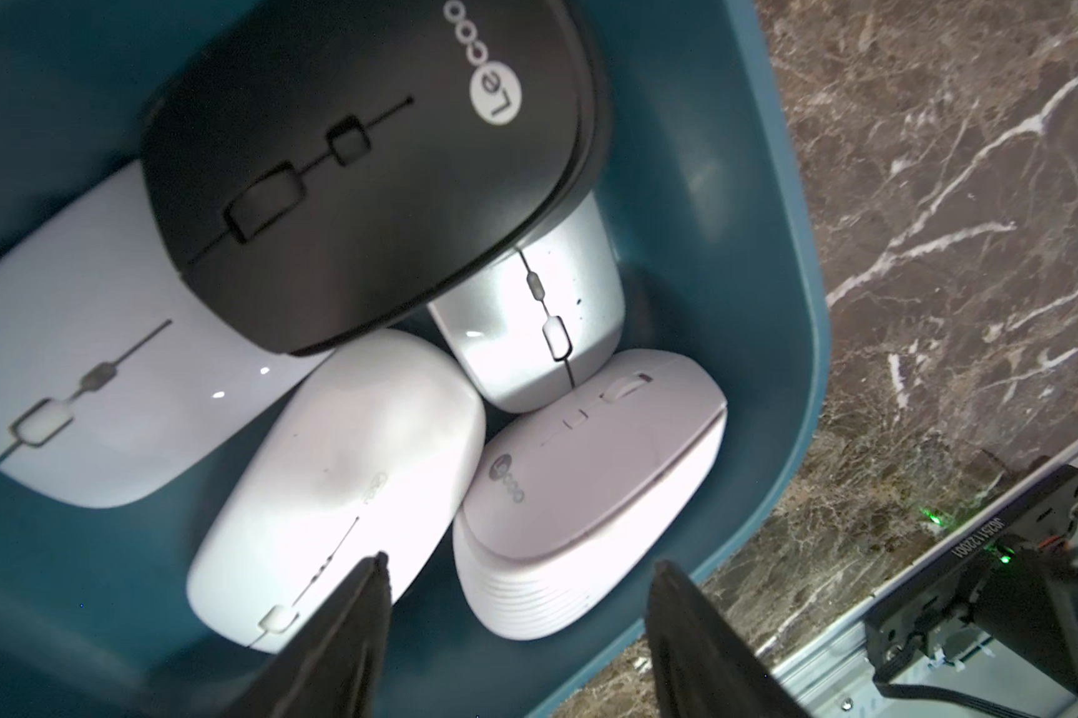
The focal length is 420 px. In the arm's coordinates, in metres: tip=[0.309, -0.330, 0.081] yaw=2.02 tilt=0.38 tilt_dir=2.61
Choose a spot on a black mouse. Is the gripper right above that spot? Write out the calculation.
Black mouse: pixel (382, 129)
Going straight down, the gripper lands at: (485, 502)
Gap right in the image ≈ -0.022 m
Gap up in the image ≈ 0.088 m
Image right, in the arm's axes = (cos(yaw), sin(yaw)) = (cos(2.02), sin(2.02)) = (-0.434, 0.901)
Image up, in the arm's axes = (-sin(yaw), cos(yaw)) = (-0.901, -0.434)
Move = gap right × image right + gap up × image up = -0.022 × (-0.434, 0.901) + 0.088 × (-0.901, -0.434) = (-0.070, -0.058) m
Goal = tip + move = (0.309, -0.330) + (-0.070, -0.058) = (0.239, -0.388) m
Distance to move = √((-0.070)² + (-0.058)²) = 0.091 m
Lined up (within 0.02 m)? 0.091 ≥ 0.02, so no
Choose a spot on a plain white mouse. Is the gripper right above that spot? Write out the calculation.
Plain white mouse: pixel (532, 319)
Going straight down, the gripper lands at: (485, 502)
Gap right in the image ≈ 0.017 m
Gap up in the image ≈ 0.049 m
Image right, in the arm's axes = (cos(yaw), sin(yaw)) = (cos(2.02), sin(2.02)) = (-0.434, 0.901)
Image up, in the arm's axes = (-sin(yaw), cos(yaw)) = (-0.901, -0.434)
Move = gap right × image right + gap up × image up = 0.017 × (-0.434, 0.901) + 0.049 × (-0.901, -0.434) = (-0.052, -0.006) m
Goal = tip + move = (0.309, -0.330) + (-0.052, -0.006) = (0.257, -0.336) m
Distance to move = √((-0.052)² + (-0.006)²) = 0.052 m
Lined up (within 0.02 m)? 0.052 ≥ 0.02, so no
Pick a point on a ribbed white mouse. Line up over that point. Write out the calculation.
Ribbed white mouse: pixel (590, 475)
Going straight down, the gripper lands at: (485, 502)
Gap right in the image ≈ 0.027 m
Gap up in the image ≈ 0.010 m
Image right, in the arm's axes = (cos(yaw), sin(yaw)) = (cos(2.02), sin(2.02)) = (-0.434, 0.901)
Image up, in the arm's axes = (-sin(yaw), cos(yaw)) = (-0.901, -0.434)
Move = gap right × image right + gap up × image up = 0.027 × (-0.434, 0.901) + 0.010 × (-0.901, -0.434) = (-0.021, 0.020) m
Goal = tip + move = (0.309, -0.330) + (-0.021, 0.020) = (0.288, -0.310) m
Distance to move = √((-0.021)² + 0.020²) = 0.029 m
Lined up already (within 0.02 m)? 0.029 ≥ 0.02, so no
